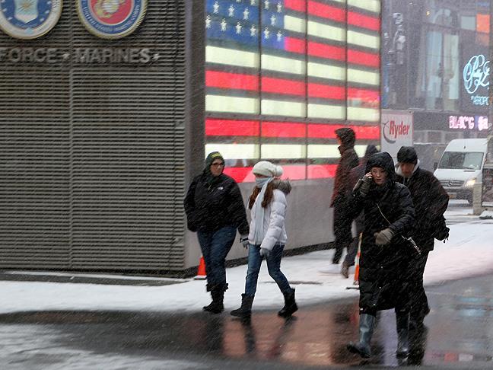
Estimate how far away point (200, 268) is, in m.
15.258
